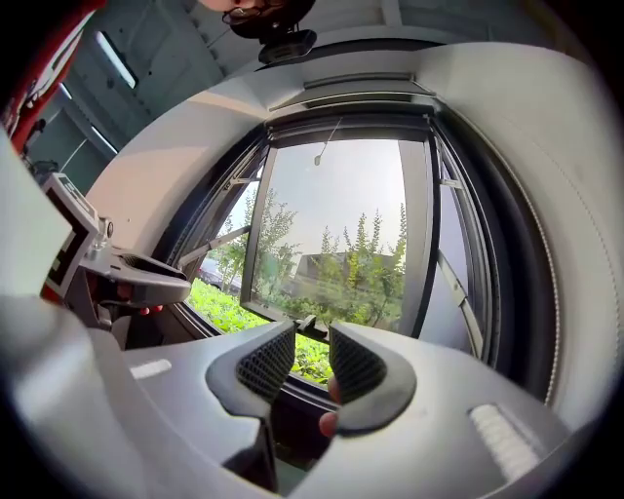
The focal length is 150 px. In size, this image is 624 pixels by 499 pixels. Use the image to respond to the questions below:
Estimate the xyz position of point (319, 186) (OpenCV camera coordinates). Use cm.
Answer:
(3.1, -24.4, 54.5)

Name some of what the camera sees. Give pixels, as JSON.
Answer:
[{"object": "thin cord", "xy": [328, 140]}]

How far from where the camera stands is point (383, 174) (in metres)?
0.463

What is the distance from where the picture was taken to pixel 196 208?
37.6 centimetres

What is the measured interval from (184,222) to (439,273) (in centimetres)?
73.5

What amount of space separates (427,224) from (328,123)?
519 millimetres

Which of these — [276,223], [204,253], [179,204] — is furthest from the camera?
[276,223]

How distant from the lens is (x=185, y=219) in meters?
0.357

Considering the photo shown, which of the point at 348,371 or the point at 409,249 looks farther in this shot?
the point at 409,249

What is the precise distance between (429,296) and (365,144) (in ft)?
1.895

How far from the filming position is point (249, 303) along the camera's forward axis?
0.616 metres

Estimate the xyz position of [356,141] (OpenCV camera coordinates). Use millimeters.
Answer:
(180, -430, 499)

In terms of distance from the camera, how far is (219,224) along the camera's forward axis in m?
0.489

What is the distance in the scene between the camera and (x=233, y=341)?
2.61 inches

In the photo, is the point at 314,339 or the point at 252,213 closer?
the point at 314,339

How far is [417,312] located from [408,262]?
0.513ft

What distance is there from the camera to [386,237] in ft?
1.489

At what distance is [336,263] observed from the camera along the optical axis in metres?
0.508
